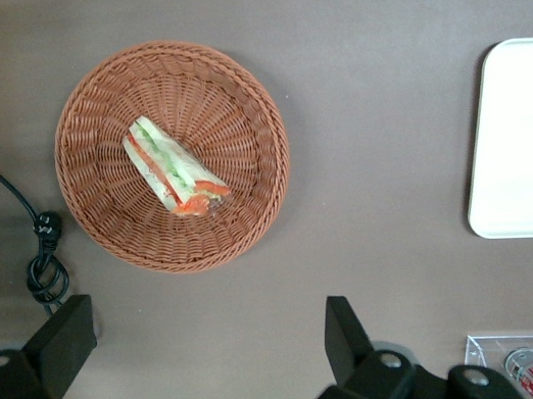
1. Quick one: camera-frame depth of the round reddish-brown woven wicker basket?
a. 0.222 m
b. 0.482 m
b
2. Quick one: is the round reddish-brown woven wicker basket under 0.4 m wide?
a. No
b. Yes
b
